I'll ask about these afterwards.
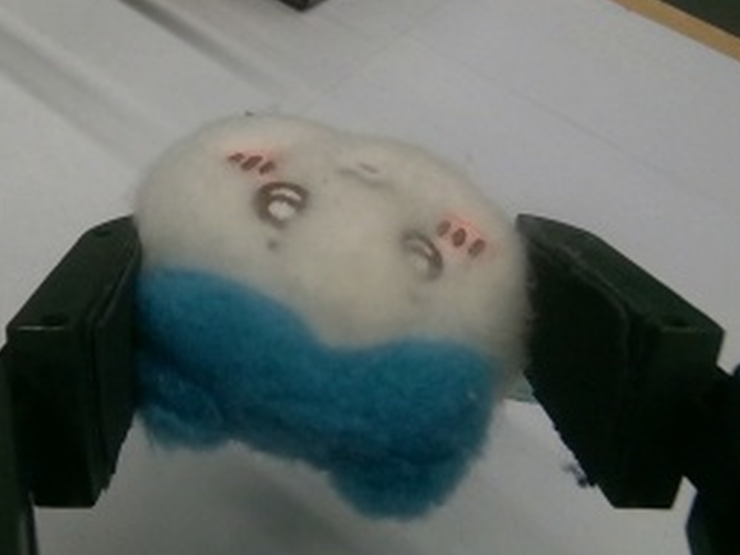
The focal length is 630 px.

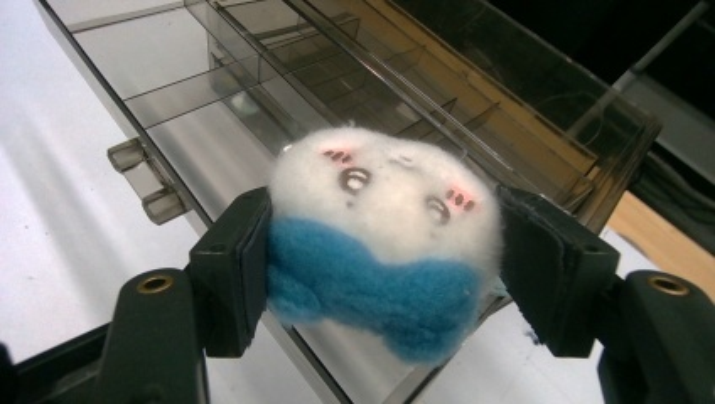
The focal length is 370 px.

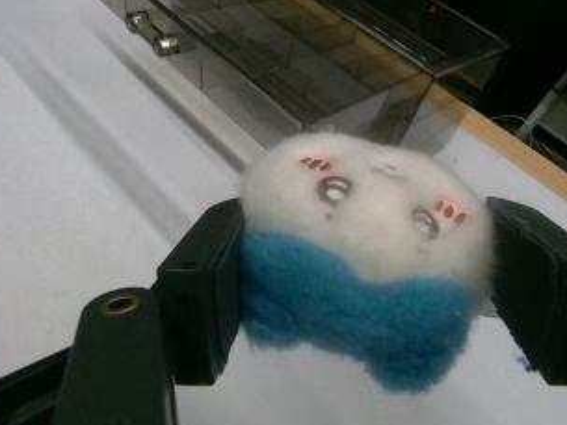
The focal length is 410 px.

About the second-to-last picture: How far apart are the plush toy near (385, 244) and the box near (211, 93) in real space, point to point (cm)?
It comes to 13.0 centimeters.
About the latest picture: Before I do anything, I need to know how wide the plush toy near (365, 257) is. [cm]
5.5 centimeters, roughly.
